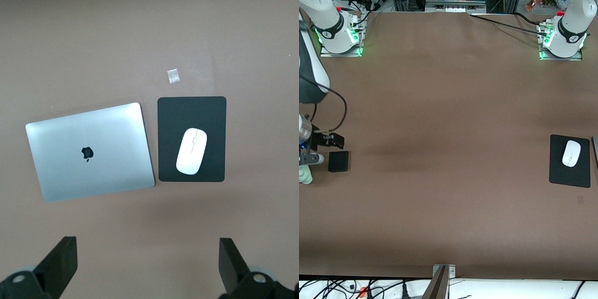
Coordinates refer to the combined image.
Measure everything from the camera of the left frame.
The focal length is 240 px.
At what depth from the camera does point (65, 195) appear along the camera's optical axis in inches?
25.34

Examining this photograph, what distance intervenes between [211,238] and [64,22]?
645mm

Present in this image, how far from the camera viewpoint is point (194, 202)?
1.977 ft

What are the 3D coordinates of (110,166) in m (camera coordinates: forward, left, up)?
(0.610, 0.098, -0.043)

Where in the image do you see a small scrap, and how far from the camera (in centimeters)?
[173,75], 56.6 centimeters

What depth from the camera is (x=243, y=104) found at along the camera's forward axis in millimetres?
551

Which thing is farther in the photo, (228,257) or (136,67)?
(136,67)

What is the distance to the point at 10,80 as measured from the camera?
0.632 meters

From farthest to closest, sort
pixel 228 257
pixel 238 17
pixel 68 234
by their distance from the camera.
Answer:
pixel 68 234, pixel 238 17, pixel 228 257

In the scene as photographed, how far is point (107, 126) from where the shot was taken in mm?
596

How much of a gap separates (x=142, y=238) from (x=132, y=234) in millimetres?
28

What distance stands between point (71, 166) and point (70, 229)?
178 mm

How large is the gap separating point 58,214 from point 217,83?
0.533 meters

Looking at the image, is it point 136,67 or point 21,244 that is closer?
point 136,67

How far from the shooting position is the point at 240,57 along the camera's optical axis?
1.762 feet

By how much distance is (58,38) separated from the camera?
59.6 centimetres

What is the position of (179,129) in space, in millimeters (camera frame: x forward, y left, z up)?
(582, -72, 49)

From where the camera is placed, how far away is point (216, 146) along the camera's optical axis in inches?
22.60
